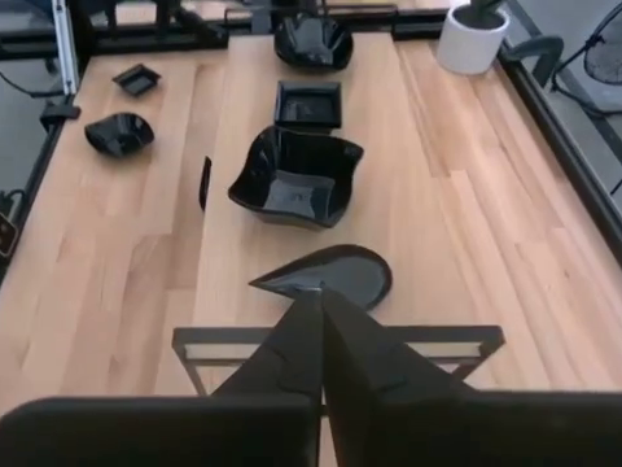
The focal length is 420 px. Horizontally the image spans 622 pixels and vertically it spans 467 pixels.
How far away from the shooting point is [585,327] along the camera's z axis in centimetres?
46.1

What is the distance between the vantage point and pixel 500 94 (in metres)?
0.69

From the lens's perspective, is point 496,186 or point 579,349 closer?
point 579,349

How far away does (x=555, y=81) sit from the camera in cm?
208.7

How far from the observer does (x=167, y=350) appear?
1.398 ft

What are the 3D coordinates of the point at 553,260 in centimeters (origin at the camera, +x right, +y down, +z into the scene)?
(28.3, 3.1, 51.0)

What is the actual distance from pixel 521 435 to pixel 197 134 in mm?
635

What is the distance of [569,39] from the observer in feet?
7.81

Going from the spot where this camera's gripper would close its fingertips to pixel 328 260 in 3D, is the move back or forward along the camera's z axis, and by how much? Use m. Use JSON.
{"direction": "forward", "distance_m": 0.188}

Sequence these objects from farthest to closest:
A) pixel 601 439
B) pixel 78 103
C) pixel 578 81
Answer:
1. pixel 578 81
2. pixel 78 103
3. pixel 601 439

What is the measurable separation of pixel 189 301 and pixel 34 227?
240mm

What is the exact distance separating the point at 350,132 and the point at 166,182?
28.3cm

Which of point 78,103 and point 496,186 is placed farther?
point 78,103

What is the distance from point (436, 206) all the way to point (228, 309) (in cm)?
19.0

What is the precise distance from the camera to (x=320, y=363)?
0.07m

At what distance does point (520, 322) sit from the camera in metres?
0.46

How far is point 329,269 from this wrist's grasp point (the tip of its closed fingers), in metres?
0.18

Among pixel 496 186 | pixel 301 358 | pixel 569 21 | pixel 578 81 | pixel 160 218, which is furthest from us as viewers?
pixel 569 21

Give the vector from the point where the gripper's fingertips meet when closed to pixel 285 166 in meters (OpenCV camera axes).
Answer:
(-0.023, -0.073, 0.229)

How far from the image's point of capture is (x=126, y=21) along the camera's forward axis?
0.78m

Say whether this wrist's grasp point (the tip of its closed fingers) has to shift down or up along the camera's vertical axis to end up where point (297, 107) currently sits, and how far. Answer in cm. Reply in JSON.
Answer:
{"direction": "up", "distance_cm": 14.1}

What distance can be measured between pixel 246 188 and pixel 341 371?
0.25m

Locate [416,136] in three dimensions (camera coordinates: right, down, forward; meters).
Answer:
(0.099, -0.092, 0.408)

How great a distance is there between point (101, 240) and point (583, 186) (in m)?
0.62

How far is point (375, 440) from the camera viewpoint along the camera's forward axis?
6.3 cm

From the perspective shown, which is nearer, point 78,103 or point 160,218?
point 160,218

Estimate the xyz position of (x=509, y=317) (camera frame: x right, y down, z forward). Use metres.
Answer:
(0.212, 0.090, 0.464)
